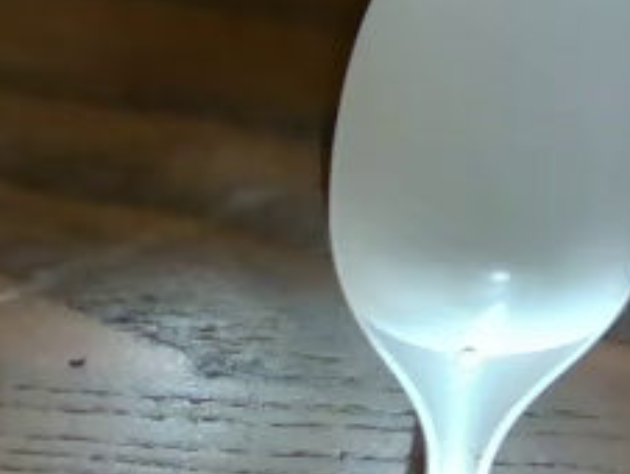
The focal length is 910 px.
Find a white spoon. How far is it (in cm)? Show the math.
Location: (500, 154)
Edges: (336, 259), (622, 307)
Size in pixels = sqrt((622 - 336)**2 + (307 - 259)**2) = 290 px
Real size ~ 3.4 cm
Distance from the camera = focal length * real size / size in pixels = 910 * 3.4 / 290 = 10.7 cm
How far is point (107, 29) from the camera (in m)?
0.099
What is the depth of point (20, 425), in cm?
11.5
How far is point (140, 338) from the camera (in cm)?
11.1
